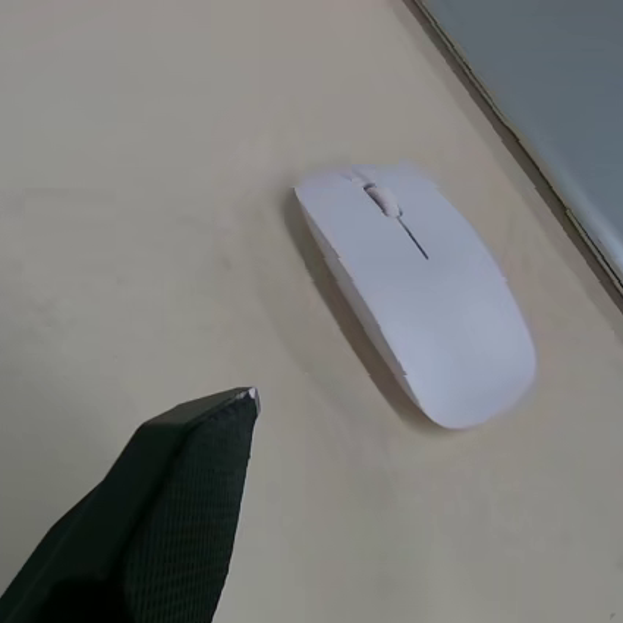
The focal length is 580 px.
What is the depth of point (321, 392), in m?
0.178
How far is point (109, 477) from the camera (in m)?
0.066
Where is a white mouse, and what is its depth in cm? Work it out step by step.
Position in the image: (422, 285)
Opposite edges: (353, 168), (500, 413)
Span in pixels = sqrt((500 - 353)^2 + (413 - 168)^2) = 286 px
Physical span: about 10.6 cm
Depth = focal length * physical span / span in pixels = 580 * 10.6 / 286 = 21.5 cm
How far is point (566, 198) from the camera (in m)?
0.260
